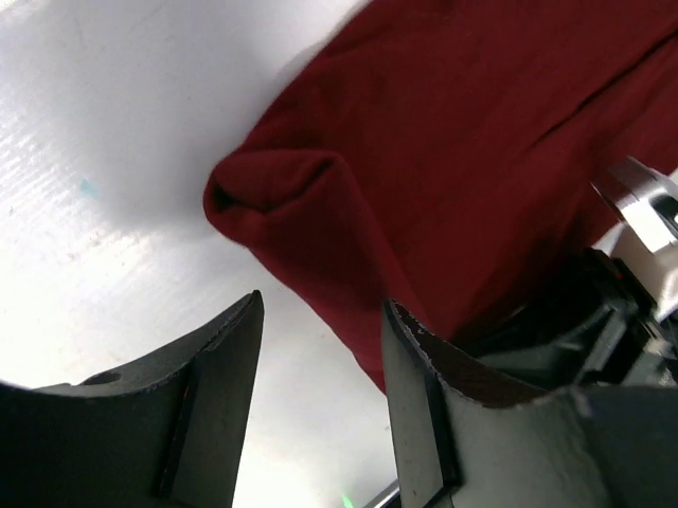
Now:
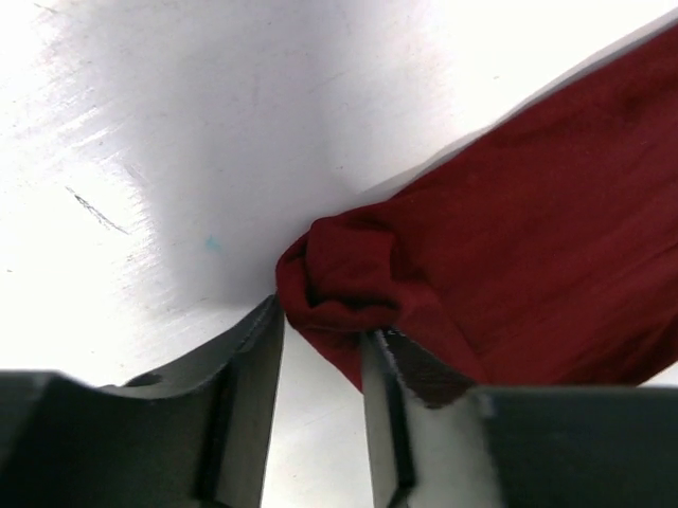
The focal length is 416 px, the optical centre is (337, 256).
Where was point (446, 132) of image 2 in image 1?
[280, 52]
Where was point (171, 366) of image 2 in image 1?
on the gripper
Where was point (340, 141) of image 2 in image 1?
[179, 73]
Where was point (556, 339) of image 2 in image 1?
[462, 242]
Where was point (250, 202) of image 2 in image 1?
[111, 143]
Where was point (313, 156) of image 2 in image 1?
[157, 91]
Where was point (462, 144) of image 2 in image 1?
[300, 61]
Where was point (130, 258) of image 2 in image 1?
[12, 212]
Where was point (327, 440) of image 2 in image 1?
[271, 374]
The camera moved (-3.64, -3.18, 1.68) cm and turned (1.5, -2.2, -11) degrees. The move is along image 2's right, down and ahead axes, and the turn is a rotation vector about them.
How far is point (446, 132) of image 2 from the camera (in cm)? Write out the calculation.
Match in image 1: (280, 52)
Lens distortion: small
Without the rotation = (280, 52) rotated by (-1.5, 2.2, 11) degrees = (335, 60)
Disparity in x = 335 − 446 = -111 px
Pixels from centre = 335 − 337 = -2 px
Depth = (focal length × move right − pixels from centre × move ahead) ÷ disparity = (416 × (-3.64) − (-2) × 1.68) ÷ (-111) = (-1514.24 − (-3.36)) ÷ (-111) = -1510.88 ÷ (-111) = 13.6 cm
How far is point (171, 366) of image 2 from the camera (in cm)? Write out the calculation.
Match in image 1: it moves with the camera, so can't triangulate
Depth by eye ≈ 8.3 cm
